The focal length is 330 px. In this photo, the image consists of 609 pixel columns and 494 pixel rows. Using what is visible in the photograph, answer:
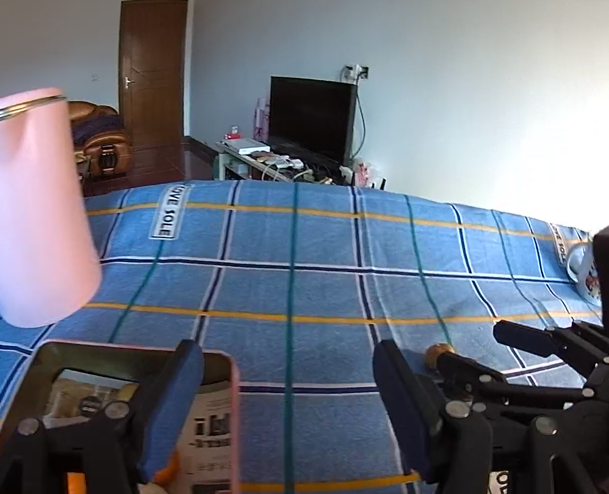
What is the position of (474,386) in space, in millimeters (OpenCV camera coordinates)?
(94, 75, 148)

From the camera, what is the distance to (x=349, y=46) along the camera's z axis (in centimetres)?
158.7

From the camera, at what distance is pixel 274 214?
39.5cm

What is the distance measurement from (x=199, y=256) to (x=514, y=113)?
1.282 meters

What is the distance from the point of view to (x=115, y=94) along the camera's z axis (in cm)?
319.4

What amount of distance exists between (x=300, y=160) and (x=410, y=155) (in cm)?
67.6

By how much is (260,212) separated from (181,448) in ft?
0.934

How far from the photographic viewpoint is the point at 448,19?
1080 mm

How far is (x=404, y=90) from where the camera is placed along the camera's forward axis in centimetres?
140.0

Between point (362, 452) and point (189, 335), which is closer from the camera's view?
point (362, 452)

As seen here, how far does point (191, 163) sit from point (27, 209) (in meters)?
3.430

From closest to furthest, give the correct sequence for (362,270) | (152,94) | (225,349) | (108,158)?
1. (225,349)
2. (362,270)
3. (108,158)
4. (152,94)

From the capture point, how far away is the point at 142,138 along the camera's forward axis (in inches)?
146.48

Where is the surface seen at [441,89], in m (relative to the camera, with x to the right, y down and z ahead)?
(0.618, -0.709, 1.244)

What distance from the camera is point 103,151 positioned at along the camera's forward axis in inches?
99.89

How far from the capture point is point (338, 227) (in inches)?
15.64

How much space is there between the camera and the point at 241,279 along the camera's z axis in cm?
33.7

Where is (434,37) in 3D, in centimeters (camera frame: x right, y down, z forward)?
(60.1, -95.5, 117.2)

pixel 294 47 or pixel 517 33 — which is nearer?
pixel 517 33

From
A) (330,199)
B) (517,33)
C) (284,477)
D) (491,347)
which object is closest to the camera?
(284,477)

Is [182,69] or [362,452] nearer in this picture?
[362,452]

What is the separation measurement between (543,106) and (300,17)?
166.3cm

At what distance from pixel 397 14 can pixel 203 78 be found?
276.6 centimetres
